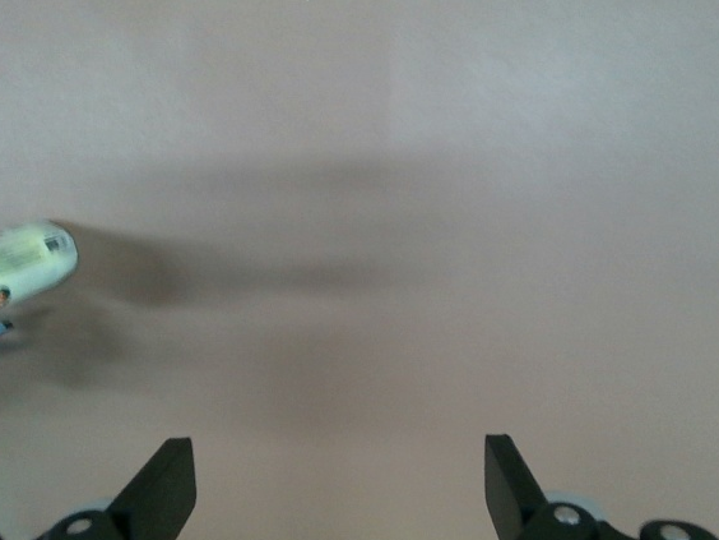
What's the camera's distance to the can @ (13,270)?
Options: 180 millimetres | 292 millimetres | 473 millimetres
473 millimetres

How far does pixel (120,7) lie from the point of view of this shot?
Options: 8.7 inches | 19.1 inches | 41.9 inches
19.1 inches

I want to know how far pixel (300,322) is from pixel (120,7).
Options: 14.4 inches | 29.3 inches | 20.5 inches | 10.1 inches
14.4 inches

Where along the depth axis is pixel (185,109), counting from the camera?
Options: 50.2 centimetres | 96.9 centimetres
50.2 centimetres

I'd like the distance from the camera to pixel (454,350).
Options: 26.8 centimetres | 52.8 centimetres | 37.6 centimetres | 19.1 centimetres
52.8 centimetres

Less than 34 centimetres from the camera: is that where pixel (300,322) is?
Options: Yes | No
No

